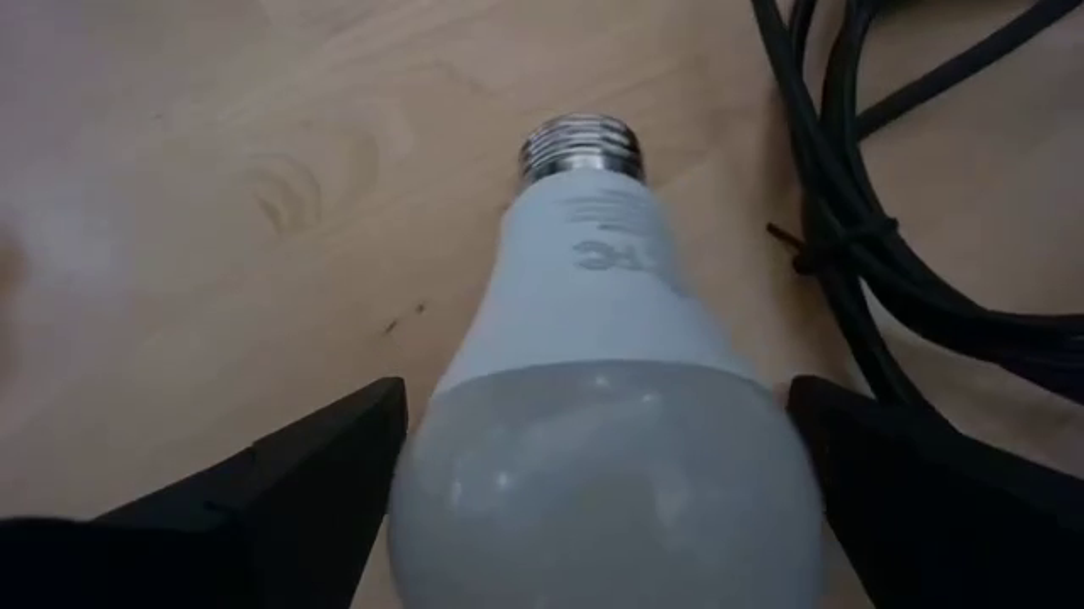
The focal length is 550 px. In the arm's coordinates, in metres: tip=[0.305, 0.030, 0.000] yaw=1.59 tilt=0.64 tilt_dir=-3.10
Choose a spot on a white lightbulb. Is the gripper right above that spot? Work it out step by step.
White lightbulb: at (591, 422)
Spot straight below the gripper: (597, 405)
Offset right in the picture ≈ -0.004 m
Offset up in the picture ≈ -0.008 m
Picture right, in the arm's axes = (cos(yaw), sin(yaw)) = (cos(1.59), sin(1.59)) = (-0.019, 1.000)
Picture up, in the arm's axes = (-sin(yaw), cos(yaw)) = (-1.000, -0.019)
Move = offset right × picture right + offset up × picture up = -0.004 × (-0.019, 1.000) + (-0.008) × (-1.000, -0.019) = (0.008, -0.004) m
Target = tip + move = (0.305, 0.030) + (0.008, -0.004) = (0.313, 0.026) m
Length of the move = √(0.008² + (-0.004)²) = 0.009 m
Lined up (within 0.02 m)? 0.009 < 0.02, so yes
